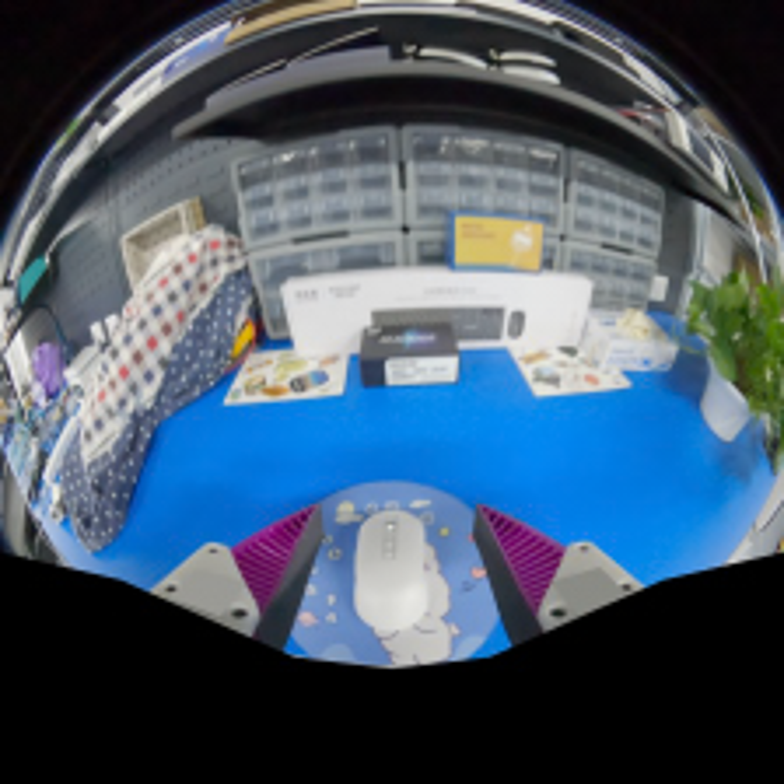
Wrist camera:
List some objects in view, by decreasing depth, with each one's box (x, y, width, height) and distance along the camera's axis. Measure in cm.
- sticker sheet: [224, 350, 122, 56], 50.3 cm
- white keyboard box: [280, 270, 312, 87], 48.1 cm
- sticker sheet: [511, 346, 119, 50], 46.0 cm
- black small box: [360, 322, 98, 66], 43.0 cm
- yellow box: [452, 214, 90, 59], 39.8 cm
- white computer mouse: [354, 511, 73, 119], 21.5 cm
- blue round mouse pad: [287, 483, 221, 182], 19.9 cm

